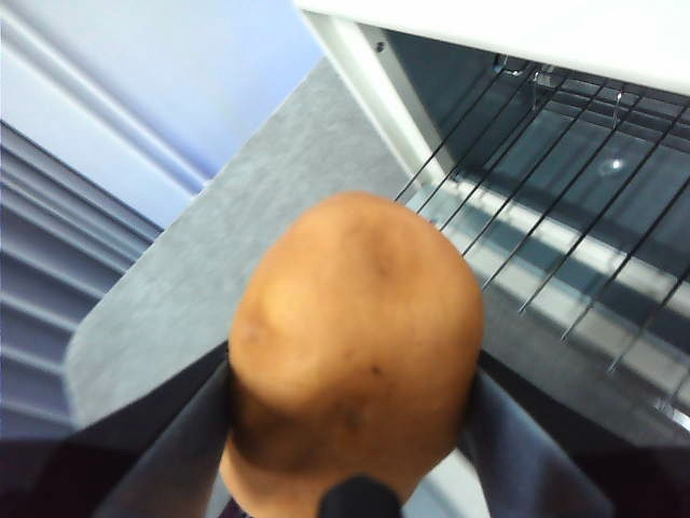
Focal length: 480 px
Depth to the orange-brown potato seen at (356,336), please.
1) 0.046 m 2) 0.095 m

2

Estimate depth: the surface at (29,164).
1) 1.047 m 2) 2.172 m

1

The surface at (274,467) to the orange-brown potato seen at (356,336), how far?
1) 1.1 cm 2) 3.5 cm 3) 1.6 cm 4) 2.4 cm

2

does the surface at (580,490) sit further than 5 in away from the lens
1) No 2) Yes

1

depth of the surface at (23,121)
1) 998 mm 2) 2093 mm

1

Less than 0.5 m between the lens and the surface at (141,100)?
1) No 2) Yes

1

